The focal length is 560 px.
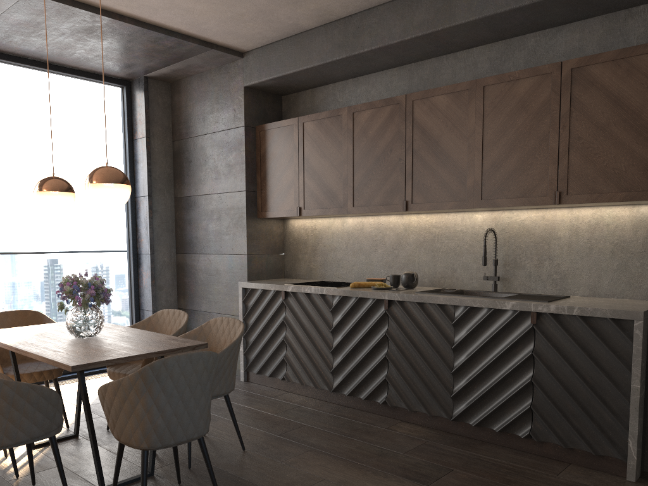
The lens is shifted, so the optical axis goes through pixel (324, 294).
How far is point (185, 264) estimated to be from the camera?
600cm

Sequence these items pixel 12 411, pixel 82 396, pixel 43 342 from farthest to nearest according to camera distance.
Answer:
pixel 43 342, pixel 82 396, pixel 12 411

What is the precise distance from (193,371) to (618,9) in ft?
11.0

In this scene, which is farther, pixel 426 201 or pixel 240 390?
pixel 240 390

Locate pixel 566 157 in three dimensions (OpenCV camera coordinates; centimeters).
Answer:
(149, -84, 343)

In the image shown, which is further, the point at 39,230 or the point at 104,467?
the point at 39,230

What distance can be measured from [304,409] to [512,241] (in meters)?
2.05

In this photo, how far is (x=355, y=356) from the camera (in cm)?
441

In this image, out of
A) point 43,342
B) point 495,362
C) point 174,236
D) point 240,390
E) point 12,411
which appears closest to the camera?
point 12,411

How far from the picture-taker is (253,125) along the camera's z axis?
527cm

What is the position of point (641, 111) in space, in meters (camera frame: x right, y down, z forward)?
(1.79, -1.03, 3.14)

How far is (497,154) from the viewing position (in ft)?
12.2

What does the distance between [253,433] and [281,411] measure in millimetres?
515

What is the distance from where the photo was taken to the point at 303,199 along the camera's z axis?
4949 mm

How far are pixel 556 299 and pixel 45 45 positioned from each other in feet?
15.1

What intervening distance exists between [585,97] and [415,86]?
1511mm

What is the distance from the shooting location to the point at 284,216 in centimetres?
513

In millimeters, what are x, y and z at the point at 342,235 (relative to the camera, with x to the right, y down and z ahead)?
(166, -538, 5137)

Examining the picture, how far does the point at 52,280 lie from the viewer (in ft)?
17.8

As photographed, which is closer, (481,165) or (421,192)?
(481,165)

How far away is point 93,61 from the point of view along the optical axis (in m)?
5.21

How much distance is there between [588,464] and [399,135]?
8.48 ft

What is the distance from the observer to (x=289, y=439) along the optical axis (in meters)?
3.78
